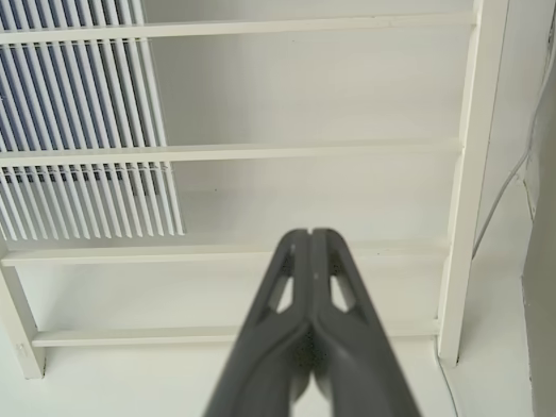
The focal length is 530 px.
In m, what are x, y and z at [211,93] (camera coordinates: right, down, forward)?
(-0.132, -0.232, 1.043)

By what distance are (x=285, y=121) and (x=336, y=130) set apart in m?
0.107

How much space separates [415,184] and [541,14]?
39.4cm

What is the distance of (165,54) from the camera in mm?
1004

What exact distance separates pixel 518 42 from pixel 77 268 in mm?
980

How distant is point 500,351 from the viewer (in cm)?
102.5

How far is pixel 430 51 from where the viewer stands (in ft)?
3.184

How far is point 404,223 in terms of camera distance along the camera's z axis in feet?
3.702

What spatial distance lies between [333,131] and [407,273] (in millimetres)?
332

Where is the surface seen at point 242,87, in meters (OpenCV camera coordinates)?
(-0.067, -0.241, 1.033)

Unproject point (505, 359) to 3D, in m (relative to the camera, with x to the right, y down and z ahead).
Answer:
(0.456, 0.301, 1.021)

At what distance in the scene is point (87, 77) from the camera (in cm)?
82.2

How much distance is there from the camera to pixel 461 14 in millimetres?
716

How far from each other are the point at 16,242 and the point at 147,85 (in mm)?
447

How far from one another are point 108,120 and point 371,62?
496 mm

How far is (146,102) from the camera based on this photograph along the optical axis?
0.836 metres

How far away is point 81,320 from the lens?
1083 mm

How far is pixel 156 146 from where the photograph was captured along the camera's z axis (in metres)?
0.861
